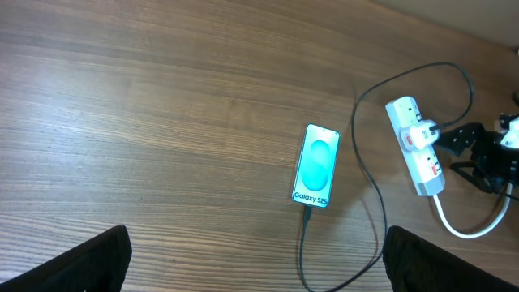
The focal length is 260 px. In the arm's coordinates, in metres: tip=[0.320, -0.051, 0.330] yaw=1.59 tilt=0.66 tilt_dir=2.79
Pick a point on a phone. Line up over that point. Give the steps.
Phone: at (315, 165)
Where the gripper would land: (202, 198)
Error right in the picture ~ 0.201 m
Error up in the picture ~ 0.057 m
Picture right, in the arm's axes = (cos(yaw), sin(yaw)) = (cos(1.59), sin(1.59)) = (-0.019, 1.000)
Picture up, in the arm's axes = (-sin(yaw), cos(yaw)) = (-1.000, -0.019)
Move = error right * picture right + error up * picture up = 0.201 * (-0.019, 1.000) + 0.057 * (-1.000, -0.019) = (-0.061, 0.200) m
New position = tip + move = (0.320, -0.051) + (-0.061, 0.200) = (0.259, 0.149) m
Length of the move = sqrt((-0.061)**2 + 0.200**2) = 0.209 m
Lined up already (within 0.02 m)? 0.209 >= 0.02, so no
